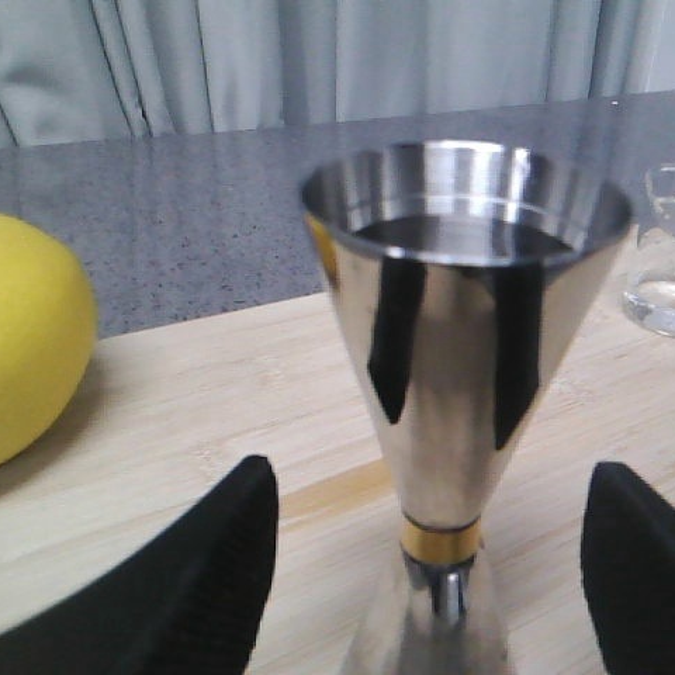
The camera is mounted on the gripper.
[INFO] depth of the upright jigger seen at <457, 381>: 8.6 cm
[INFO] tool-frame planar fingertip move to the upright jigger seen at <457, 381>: Right by 0.3 cm, up by 3.3 cm
